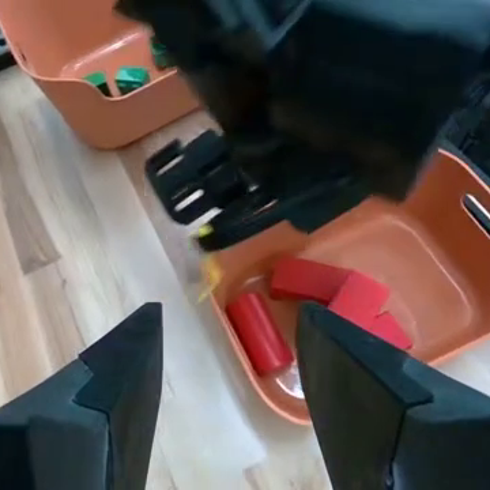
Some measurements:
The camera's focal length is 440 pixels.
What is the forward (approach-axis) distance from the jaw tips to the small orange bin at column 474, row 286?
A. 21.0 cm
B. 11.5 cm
A
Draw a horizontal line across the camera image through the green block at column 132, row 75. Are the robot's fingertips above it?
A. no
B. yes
A
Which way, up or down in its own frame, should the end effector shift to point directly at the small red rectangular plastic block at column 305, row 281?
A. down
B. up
A
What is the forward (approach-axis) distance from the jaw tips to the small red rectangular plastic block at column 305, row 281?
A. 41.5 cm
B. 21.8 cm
B
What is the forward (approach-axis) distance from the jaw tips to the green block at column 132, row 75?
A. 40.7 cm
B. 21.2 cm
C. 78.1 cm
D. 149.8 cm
A
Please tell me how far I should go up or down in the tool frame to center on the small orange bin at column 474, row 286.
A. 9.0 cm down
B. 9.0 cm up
A
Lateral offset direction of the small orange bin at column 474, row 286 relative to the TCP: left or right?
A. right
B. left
A
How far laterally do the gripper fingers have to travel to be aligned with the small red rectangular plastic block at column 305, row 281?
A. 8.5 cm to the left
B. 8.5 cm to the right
B
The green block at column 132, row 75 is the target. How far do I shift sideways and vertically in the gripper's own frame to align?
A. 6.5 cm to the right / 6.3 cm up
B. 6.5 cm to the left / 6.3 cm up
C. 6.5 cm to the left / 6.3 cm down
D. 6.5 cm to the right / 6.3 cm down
B
